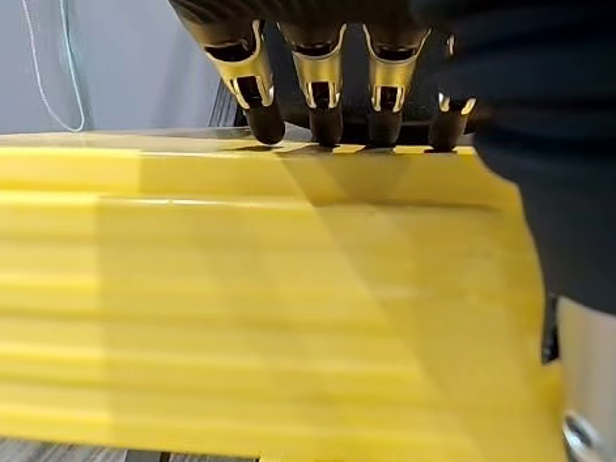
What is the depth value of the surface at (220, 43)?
10.8cm
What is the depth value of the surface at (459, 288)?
7.9cm
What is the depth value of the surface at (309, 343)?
8.7cm
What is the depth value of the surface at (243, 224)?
8.4cm
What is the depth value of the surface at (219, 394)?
9.5cm
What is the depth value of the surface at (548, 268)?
6.0cm
